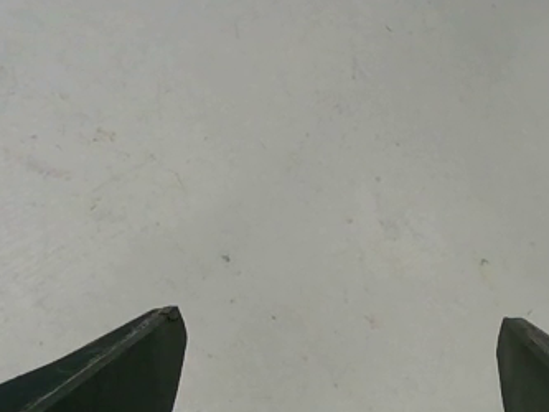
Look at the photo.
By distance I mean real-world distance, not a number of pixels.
I'd like to know the distance between the point at x=195, y=274 and the point at x=305, y=266. Roughly is fine.
Best guess: 75 millimeters.
Any idea how far the point at x=330, y=289 is from the point at x=231, y=196? Roughly is fine.
It comes to 97 millimeters.
Let me know whether the point at x=210, y=10 is farther from the camera than 1000 millimeters.
no
If I'm looking through this camera, how far away is the point at x=305, y=266? Roughly is fine.
About 453 millimeters from the camera.
i need the depth for the point at x=231, y=196
Roughly is fine.
Maybe 472 millimeters.
Tell me the distance from the viewpoint to the point at x=195, y=274. Roughly is fine.
The camera is 442 millimeters from the point at x=195, y=274.
